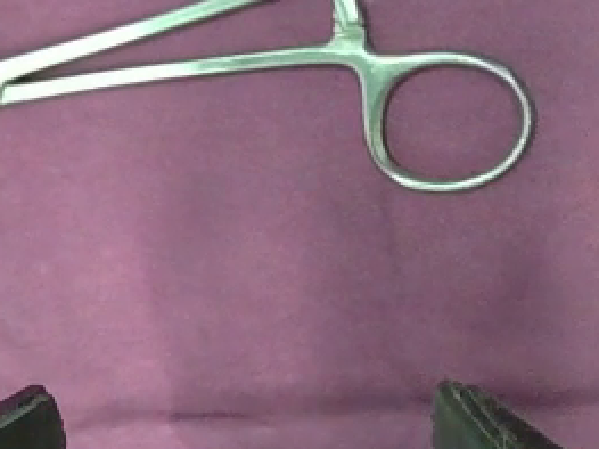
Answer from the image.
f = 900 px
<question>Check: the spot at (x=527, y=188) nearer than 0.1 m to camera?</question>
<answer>nope</answer>
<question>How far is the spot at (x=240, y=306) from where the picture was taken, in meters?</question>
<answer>0.175 m</answer>
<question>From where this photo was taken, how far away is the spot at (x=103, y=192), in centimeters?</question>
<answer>17.6 cm</answer>
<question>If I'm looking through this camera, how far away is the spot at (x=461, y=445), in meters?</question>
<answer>0.126 m</answer>
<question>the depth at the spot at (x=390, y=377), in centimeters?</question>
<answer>17.0 cm</answer>
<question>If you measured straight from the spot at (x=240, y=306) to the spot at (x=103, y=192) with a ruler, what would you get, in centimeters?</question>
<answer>3.5 cm</answer>
